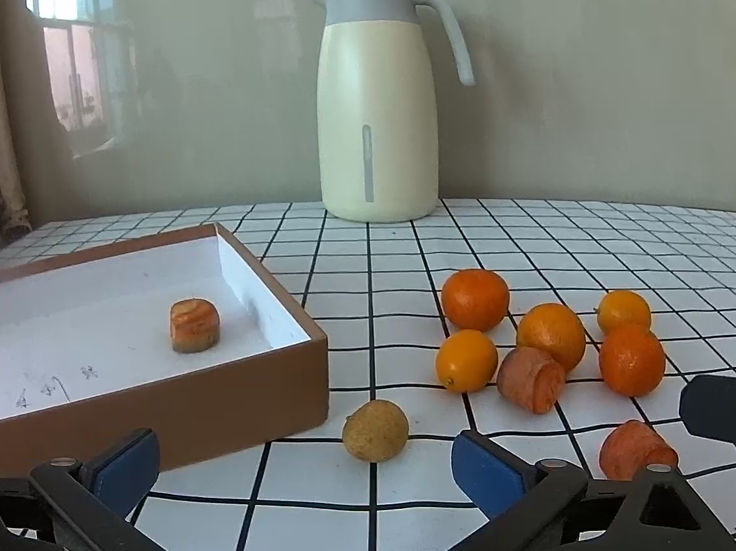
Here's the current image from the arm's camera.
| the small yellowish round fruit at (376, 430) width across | 2.8 cm. |
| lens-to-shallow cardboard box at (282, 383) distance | 20.1 cm. |
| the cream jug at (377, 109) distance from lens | 44.4 cm. |
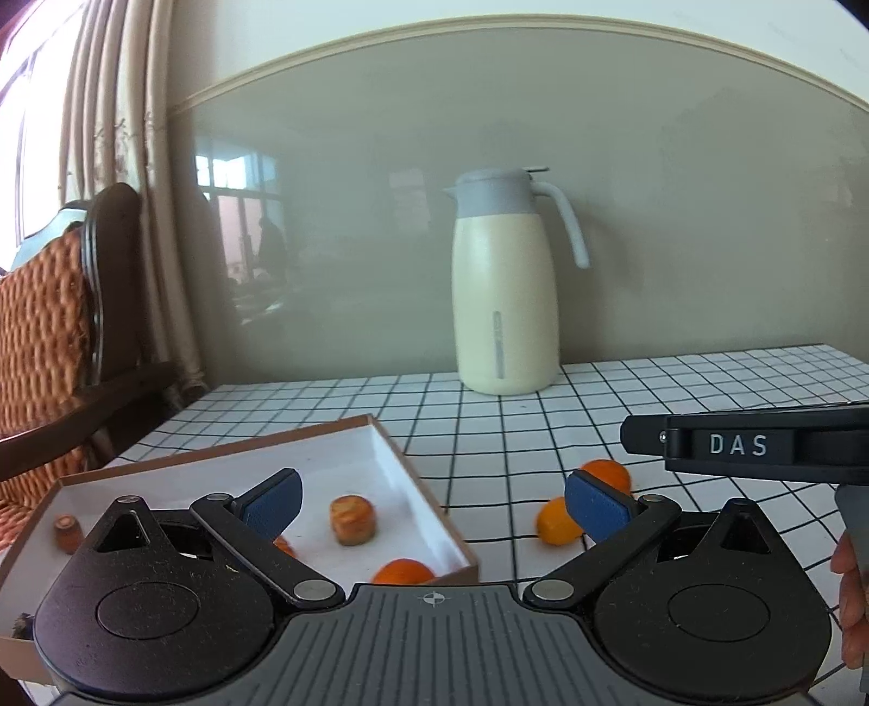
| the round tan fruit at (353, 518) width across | 3.2 cm. |
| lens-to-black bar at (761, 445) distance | 8.7 cm. |
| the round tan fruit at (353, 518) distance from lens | 25.3 cm. |
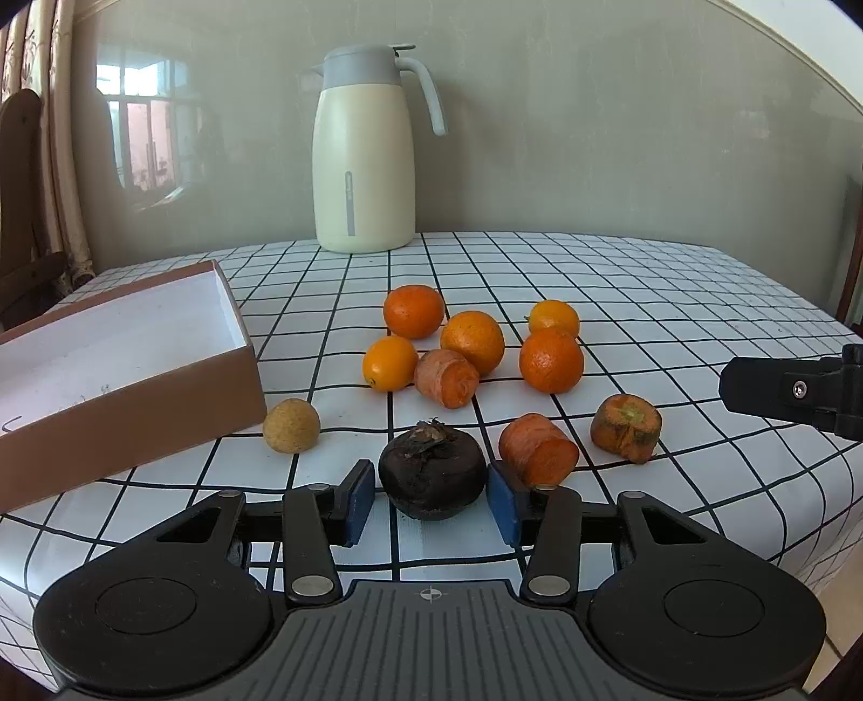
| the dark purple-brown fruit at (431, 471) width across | 4.1 cm. |
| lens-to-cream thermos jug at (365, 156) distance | 41.4 cm. |
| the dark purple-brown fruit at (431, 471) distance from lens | 14.5 cm. |
